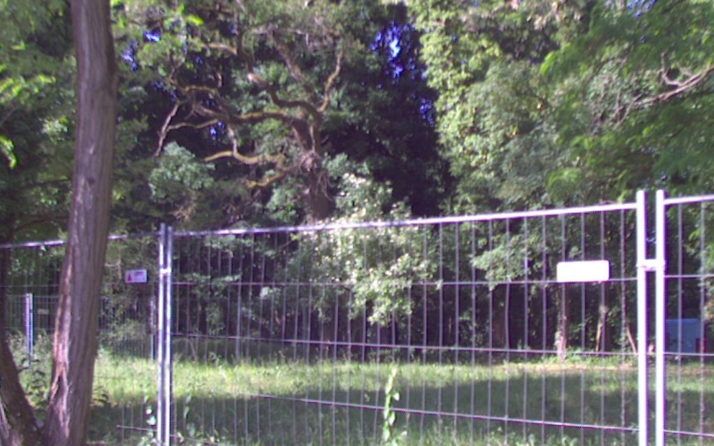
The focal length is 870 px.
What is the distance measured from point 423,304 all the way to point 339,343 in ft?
10.3

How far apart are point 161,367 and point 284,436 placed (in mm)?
3548

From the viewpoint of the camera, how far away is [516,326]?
30.3 meters

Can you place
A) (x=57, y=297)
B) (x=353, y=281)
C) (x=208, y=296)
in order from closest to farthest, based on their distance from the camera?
(x=57, y=297) < (x=353, y=281) < (x=208, y=296)

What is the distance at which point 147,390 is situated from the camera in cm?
616

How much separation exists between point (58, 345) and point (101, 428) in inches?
29.0

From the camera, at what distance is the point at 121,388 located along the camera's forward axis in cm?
1639

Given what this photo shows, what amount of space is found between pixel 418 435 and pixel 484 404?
4.10 meters

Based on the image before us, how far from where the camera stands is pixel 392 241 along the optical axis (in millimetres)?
26134

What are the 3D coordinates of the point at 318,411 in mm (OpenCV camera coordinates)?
(-527, 2485, 11707)

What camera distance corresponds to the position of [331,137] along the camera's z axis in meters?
35.4

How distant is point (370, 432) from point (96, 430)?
3.06 m

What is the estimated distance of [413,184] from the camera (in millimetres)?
33168

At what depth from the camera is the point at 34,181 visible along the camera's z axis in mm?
10822

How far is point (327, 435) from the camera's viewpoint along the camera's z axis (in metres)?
9.51

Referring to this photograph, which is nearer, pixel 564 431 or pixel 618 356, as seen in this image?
pixel 564 431

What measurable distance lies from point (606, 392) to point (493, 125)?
33.8 ft

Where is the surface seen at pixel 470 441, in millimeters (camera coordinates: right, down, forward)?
(1152, 2160, 8753)

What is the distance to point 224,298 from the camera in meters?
32.5

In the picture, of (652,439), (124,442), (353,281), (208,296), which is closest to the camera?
(652,439)

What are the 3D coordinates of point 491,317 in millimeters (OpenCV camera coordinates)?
(4208, 2878, 27195)

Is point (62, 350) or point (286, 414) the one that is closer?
point (62, 350)
